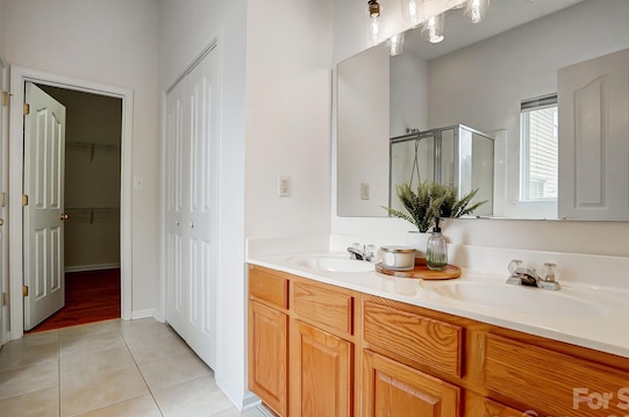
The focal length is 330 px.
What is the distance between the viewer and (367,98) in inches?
71.4

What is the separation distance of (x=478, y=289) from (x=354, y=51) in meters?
1.41

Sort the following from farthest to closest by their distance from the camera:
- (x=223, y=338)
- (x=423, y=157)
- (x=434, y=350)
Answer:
(x=223, y=338) → (x=423, y=157) → (x=434, y=350)

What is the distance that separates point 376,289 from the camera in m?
1.01

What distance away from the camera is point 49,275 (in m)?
2.88

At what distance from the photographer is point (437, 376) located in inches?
34.2

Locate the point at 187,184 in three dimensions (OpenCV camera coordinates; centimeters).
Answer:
(-90, -17, 240)

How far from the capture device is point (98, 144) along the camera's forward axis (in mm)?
4877

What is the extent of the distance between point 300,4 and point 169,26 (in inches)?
60.9

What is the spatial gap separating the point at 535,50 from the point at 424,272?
88 centimetres

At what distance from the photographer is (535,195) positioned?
116cm

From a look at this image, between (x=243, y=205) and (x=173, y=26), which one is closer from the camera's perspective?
(x=243, y=205)

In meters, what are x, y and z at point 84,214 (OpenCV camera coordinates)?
(-3.28, 0.09, 4.84)

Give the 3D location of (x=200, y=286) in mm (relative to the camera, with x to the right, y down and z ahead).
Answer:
(-742, 510, 2196)

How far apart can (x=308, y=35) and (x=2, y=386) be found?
2.56 metres

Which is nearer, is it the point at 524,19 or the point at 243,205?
the point at 524,19

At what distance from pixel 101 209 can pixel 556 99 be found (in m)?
5.53

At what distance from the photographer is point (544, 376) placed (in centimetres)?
68

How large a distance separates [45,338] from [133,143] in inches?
64.1

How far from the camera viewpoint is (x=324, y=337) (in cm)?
122

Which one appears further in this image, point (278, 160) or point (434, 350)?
point (278, 160)

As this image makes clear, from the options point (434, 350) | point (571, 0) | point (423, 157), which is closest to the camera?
point (434, 350)

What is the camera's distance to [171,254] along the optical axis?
2.76 metres
